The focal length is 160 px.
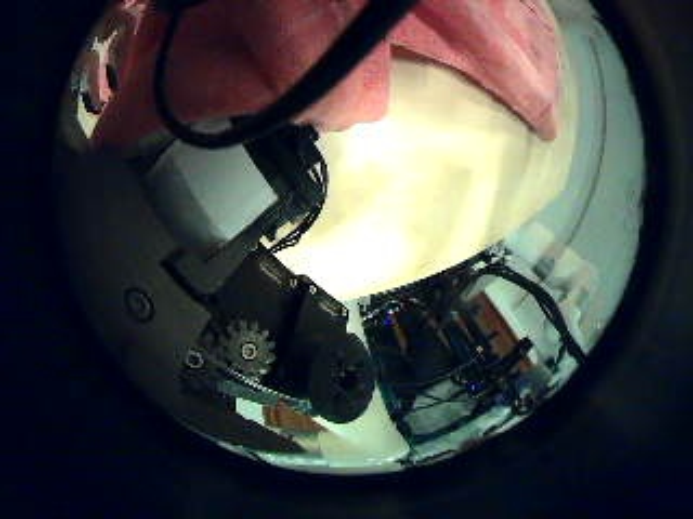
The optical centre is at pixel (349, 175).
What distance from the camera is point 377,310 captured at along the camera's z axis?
0.991 feet

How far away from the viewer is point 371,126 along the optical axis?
100 millimetres

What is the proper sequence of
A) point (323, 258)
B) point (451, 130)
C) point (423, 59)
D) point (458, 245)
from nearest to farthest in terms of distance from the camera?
point (423, 59) → point (451, 130) → point (323, 258) → point (458, 245)

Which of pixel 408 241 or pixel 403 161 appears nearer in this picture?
pixel 403 161

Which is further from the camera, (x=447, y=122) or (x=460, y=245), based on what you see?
(x=460, y=245)

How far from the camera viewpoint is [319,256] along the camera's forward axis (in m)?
0.14

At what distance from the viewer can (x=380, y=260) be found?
15.2 centimetres

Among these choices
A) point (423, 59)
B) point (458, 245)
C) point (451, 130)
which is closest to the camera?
point (423, 59)

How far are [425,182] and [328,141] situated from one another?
8.3 cm

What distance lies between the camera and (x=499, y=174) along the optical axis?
5.58 inches

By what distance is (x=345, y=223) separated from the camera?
0.12 meters

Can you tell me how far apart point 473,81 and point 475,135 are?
0.05m

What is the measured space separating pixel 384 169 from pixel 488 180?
0.418 ft

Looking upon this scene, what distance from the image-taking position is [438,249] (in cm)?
16.7

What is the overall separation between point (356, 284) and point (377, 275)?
0.03 m

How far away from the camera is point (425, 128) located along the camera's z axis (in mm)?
107

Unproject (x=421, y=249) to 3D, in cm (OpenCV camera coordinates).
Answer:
(7.8, 8.1, 15.9)

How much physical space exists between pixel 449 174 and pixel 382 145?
0.226 feet

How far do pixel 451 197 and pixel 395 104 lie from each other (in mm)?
102

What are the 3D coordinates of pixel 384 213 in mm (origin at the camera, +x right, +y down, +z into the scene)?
(28, 30, 128)

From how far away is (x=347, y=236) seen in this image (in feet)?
0.43

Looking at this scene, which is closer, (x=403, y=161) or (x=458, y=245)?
(x=403, y=161)

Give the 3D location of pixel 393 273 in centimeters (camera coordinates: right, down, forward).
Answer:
(5.0, 11.3, 16.7)
